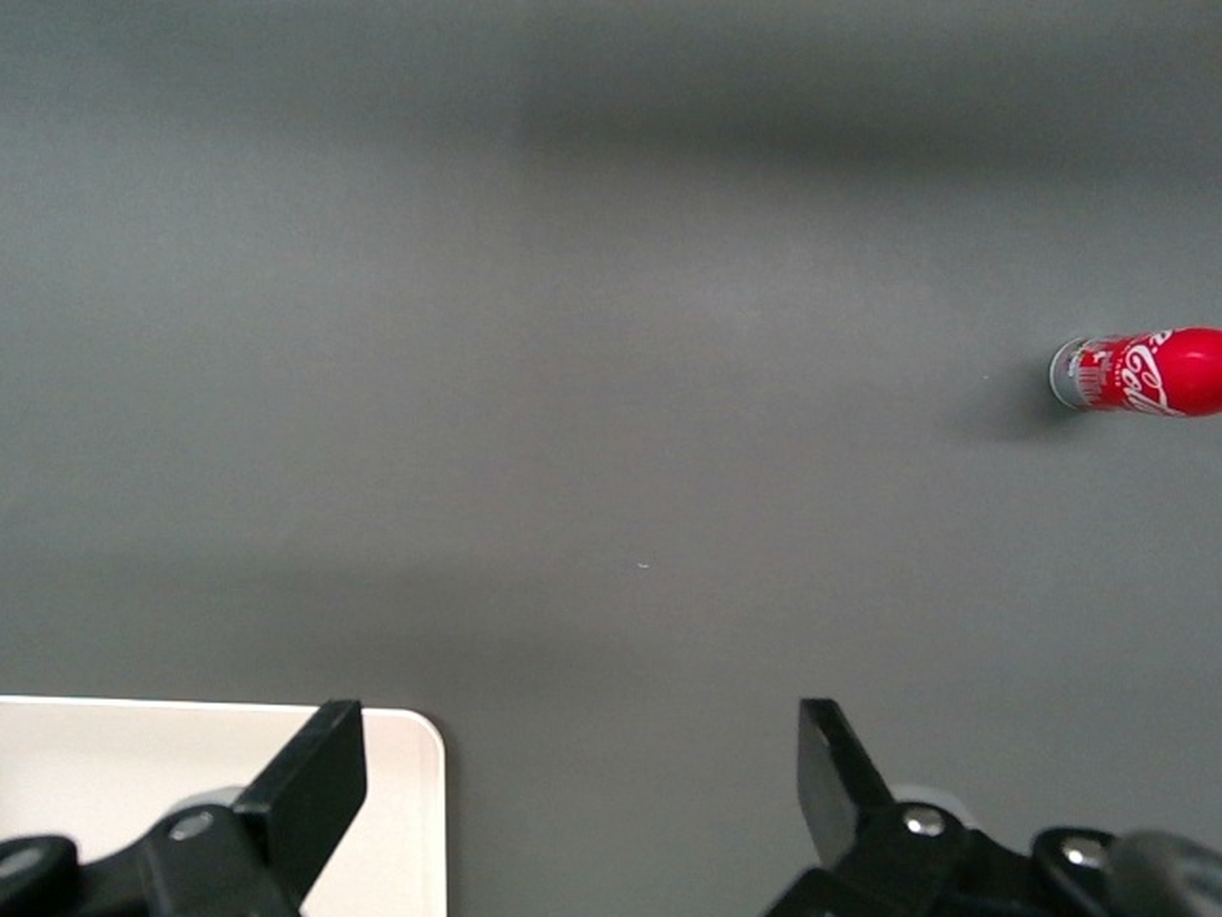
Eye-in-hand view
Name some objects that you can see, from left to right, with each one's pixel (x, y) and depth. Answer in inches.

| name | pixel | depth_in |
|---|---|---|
| white tray | [94, 772] | 22.4 |
| red coca-cola bottle | [1173, 371] | 15.9 |

